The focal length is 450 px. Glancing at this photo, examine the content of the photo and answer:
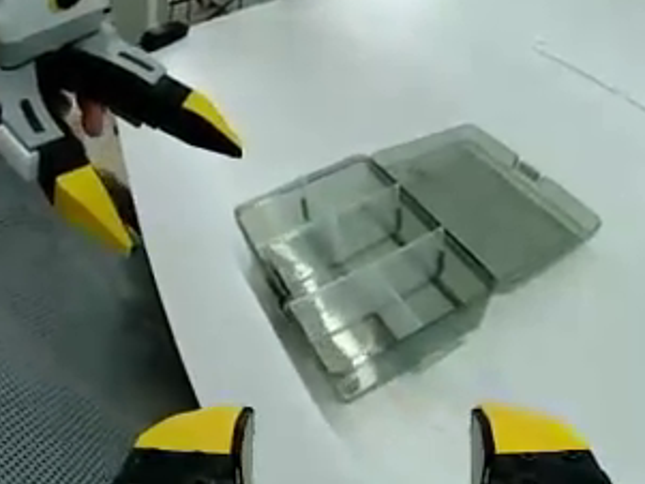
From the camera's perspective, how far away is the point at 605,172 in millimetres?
379

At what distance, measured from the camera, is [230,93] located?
1.868 feet

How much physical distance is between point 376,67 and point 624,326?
445 mm

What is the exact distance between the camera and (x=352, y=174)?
1.200ft

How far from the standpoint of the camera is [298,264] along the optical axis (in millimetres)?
334

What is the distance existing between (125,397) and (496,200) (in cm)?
32.0

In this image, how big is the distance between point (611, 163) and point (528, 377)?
0.856 feet

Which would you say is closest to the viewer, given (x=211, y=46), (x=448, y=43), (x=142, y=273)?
(x=142, y=273)

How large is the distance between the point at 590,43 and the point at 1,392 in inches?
32.20

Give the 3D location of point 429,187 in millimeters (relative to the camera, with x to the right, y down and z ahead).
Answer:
(87, -44, 357)

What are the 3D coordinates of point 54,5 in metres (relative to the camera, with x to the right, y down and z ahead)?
(-0.143, -0.120, 0.183)

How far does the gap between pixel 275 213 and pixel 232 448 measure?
27.8 cm

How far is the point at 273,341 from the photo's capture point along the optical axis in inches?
12.20

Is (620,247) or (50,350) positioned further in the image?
(620,247)

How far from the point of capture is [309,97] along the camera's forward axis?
531 millimetres

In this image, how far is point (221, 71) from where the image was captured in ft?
2.046

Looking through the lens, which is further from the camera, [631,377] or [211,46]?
[211,46]

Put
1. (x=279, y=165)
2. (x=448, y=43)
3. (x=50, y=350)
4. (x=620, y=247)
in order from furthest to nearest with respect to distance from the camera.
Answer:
(x=448, y=43) → (x=279, y=165) → (x=620, y=247) → (x=50, y=350)

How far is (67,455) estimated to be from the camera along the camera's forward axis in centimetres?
21.0

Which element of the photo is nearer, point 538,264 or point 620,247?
point 538,264

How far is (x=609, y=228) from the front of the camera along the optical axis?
1.091 feet

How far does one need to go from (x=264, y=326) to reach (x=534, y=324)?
0.191m

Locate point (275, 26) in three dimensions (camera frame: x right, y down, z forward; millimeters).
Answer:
(-86, -376, 727)
